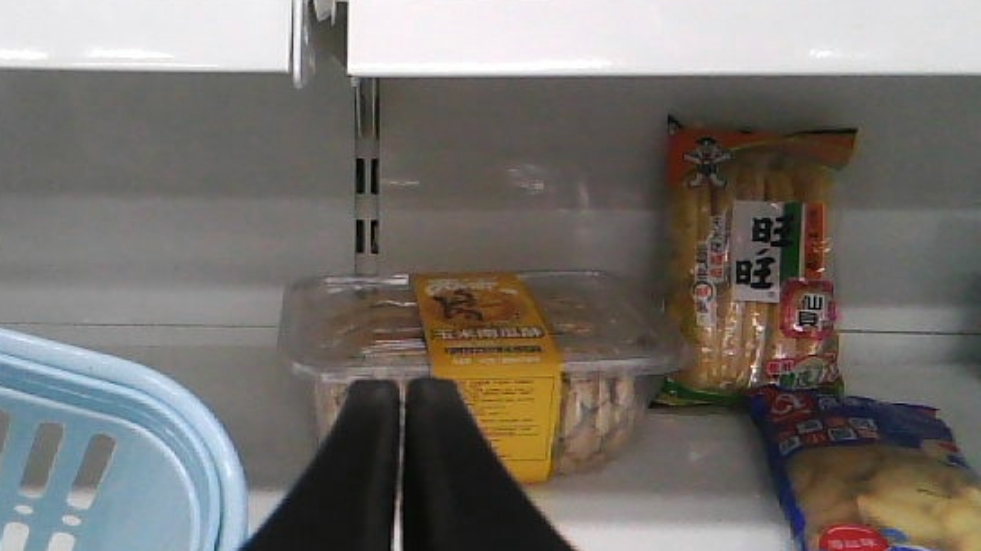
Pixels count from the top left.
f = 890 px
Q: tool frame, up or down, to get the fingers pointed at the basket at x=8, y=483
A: Down.
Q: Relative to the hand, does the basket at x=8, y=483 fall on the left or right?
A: Left.
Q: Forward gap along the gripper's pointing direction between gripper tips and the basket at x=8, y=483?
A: 6.2 inches.
